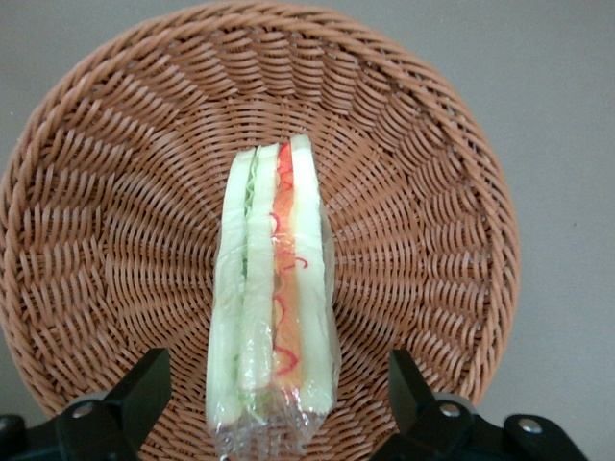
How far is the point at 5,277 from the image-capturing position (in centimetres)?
21.0

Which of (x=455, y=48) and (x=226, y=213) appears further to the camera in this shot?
(x=455, y=48)

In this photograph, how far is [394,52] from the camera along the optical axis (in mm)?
191

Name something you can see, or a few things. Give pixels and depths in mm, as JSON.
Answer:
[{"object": "sandwich", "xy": [273, 318], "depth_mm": 149}]

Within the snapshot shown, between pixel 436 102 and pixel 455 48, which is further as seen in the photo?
pixel 455 48

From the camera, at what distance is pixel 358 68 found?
20.1 cm

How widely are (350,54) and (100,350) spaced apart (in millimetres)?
238

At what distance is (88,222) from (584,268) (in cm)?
34.0

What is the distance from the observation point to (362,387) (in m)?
0.252

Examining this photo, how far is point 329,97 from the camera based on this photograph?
0.744 feet

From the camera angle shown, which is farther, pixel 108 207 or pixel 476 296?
pixel 108 207

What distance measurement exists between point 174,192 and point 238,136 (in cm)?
5.6

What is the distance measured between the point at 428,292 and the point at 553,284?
0.097 m

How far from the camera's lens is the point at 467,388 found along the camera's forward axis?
206 millimetres

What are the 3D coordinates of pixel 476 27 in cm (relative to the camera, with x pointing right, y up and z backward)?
(11.0, 13.8, -24.5)

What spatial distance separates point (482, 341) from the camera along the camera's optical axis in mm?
203

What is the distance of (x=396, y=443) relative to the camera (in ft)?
0.277

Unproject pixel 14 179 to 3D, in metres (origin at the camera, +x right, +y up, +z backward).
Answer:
(-0.163, 0.031, -0.204)
